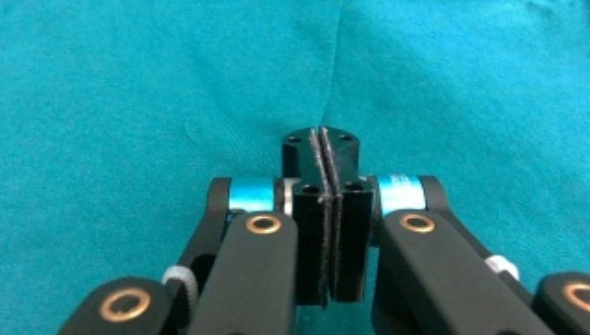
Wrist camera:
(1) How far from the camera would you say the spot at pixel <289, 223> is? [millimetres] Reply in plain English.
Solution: About 77 mm from the camera.
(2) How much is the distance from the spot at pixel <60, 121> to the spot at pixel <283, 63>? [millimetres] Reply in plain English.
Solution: It comes to 78 mm.
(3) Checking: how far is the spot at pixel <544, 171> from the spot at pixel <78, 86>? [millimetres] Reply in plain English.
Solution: The distance is about 150 mm.
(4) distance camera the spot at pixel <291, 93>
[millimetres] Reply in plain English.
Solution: About 138 mm.
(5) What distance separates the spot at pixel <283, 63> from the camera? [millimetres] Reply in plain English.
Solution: The depth is 144 mm.
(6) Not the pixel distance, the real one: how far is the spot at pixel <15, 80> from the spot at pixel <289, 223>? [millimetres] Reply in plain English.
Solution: Estimated: 122 mm.
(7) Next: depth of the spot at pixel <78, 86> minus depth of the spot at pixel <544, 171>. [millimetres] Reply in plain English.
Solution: My estimate is 25 mm.
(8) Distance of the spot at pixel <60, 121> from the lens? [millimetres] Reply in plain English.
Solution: Roughly 132 mm from the viewpoint.
